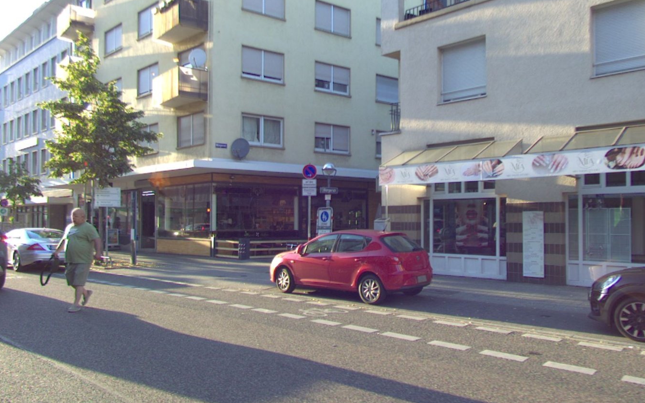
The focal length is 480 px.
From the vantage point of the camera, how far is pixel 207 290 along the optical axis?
11460 mm

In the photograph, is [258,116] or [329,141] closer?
[258,116]

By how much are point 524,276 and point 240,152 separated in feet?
43.9

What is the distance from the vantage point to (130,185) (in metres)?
25.9

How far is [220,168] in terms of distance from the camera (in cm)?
1938

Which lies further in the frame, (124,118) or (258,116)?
(258,116)

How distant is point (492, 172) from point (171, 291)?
8015 millimetres

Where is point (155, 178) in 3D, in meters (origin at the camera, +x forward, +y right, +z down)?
(23.98, -8.35, -1.09)

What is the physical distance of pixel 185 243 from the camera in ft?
72.3

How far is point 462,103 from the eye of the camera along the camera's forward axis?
1330 cm

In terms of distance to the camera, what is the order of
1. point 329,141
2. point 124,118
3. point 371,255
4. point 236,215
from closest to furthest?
point 371,255
point 124,118
point 329,141
point 236,215

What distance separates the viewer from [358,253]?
9672 mm

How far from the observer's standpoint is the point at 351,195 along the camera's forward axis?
83.2ft

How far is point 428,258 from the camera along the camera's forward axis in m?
9.98

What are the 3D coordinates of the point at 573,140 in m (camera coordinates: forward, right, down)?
(11.38, 5.96, -1.41)

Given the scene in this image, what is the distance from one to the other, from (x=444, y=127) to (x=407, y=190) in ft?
6.90

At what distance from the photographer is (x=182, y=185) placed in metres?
22.2

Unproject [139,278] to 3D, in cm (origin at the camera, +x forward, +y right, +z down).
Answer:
(1402, -538, 221)

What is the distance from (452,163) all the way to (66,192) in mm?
28060

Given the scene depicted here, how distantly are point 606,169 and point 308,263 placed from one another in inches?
253

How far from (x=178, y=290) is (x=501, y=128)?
29.9 ft

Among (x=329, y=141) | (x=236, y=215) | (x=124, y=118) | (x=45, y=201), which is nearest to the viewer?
(x=124, y=118)

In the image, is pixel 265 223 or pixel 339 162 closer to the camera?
pixel 339 162
